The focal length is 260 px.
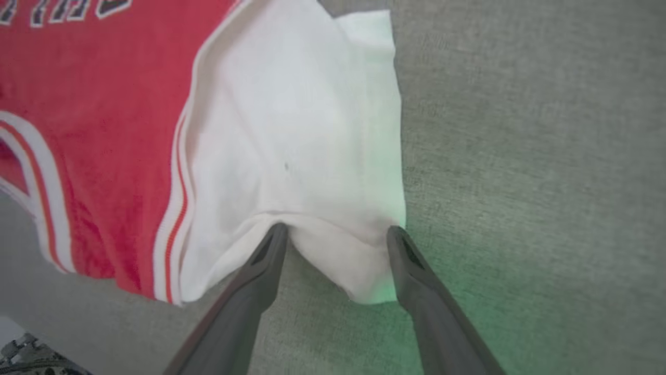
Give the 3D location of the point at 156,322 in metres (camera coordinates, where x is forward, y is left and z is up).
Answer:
(0.121, 0.085, -0.066)

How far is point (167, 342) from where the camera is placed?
12.0 cm

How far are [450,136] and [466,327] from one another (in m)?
0.068

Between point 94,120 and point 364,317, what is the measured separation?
163mm

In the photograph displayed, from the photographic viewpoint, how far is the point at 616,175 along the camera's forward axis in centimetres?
9.2

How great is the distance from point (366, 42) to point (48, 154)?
0.174m

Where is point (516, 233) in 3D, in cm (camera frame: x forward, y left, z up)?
(9.5, -7.0, -1.7)

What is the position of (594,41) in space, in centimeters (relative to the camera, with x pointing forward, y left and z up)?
(9.7, -10.6, 5.9)

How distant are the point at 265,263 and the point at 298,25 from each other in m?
0.095

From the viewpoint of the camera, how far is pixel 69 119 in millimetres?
128

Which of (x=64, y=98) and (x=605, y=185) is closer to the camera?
(x=605, y=185)

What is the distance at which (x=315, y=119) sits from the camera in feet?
0.337

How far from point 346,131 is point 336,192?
2.5 cm

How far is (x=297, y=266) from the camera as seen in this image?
10.9cm

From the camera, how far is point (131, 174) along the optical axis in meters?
0.122

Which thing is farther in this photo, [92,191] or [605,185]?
[92,191]

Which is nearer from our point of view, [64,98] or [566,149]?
[566,149]

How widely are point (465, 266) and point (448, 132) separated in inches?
2.05

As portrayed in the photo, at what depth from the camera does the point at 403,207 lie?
0.329 feet

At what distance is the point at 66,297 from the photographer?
0.430 feet

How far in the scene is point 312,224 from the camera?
103mm
